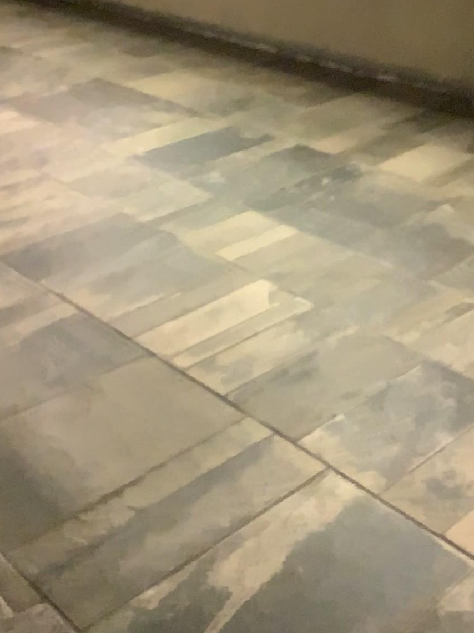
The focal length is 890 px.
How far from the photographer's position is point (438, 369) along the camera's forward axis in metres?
2.02

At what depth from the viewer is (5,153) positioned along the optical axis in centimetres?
335

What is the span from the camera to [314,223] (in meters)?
2.72

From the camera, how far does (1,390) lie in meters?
2.00

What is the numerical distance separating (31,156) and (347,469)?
6.71 feet

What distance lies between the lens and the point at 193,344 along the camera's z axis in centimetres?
216

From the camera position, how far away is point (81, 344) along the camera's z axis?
7.14 ft

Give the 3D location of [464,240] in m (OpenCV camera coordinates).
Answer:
(0.66, -0.22, 2.59)

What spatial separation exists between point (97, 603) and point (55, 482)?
1.07 feet

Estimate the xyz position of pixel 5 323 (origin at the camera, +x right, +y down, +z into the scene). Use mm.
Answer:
(-584, 18, 2275)

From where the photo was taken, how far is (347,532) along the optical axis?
1.59 m

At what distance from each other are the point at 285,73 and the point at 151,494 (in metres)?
3.01

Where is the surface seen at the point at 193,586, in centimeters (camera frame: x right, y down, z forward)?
(-7, 45, 150)

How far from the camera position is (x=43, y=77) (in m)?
4.24

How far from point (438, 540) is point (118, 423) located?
2.32ft

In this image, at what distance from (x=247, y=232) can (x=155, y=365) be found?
2.41ft

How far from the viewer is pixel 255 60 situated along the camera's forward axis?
14.7ft
